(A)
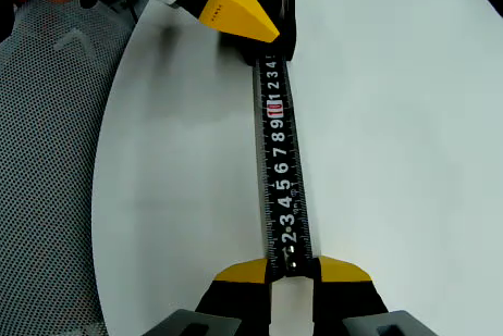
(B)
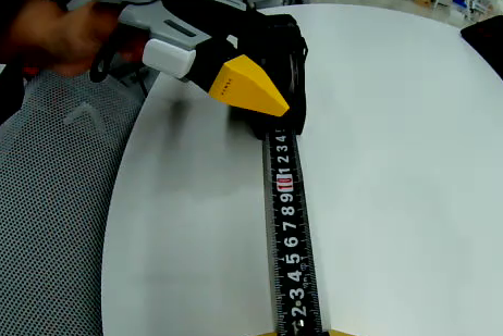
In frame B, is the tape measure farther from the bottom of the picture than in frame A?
no
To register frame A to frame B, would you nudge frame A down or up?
down
